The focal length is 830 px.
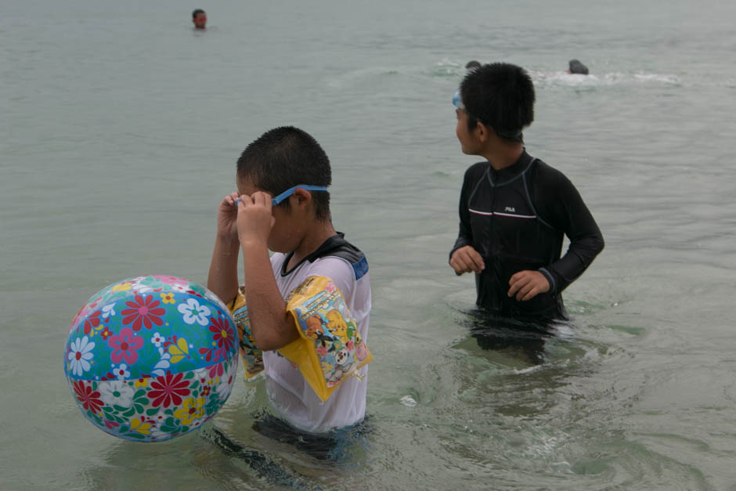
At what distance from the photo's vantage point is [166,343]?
3270 mm

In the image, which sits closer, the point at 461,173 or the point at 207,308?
the point at 207,308

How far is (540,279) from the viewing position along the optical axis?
179 inches

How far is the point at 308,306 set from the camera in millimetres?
3027

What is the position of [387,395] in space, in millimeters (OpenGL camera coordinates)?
(116, -872, -4789)

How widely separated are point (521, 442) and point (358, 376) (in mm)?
1286

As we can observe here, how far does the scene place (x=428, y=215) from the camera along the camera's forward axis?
28.2 feet

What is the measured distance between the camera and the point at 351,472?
12.0ft

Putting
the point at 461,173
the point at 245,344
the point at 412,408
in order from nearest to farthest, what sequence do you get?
the point at 245,344 < the point at 412,408 < the point at 461,173

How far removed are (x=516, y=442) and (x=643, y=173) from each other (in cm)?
727

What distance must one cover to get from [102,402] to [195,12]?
29.5 metres

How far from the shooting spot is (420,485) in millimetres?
3760

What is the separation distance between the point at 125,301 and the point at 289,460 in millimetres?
1000

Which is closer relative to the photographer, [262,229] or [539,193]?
[262,229]

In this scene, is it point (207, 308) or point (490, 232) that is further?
point (490, 232)

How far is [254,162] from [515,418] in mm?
2082

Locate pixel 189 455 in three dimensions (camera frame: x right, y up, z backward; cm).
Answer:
(-85, -100, -393)

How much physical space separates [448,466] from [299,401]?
33.8 inches

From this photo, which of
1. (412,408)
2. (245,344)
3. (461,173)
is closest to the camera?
(245,344)

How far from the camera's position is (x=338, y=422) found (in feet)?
11.7

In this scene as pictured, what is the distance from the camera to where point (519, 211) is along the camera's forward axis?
15.6 ft

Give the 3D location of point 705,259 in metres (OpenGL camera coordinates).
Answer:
(2.92, -0.12, -7.14)

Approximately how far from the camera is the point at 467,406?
460cm
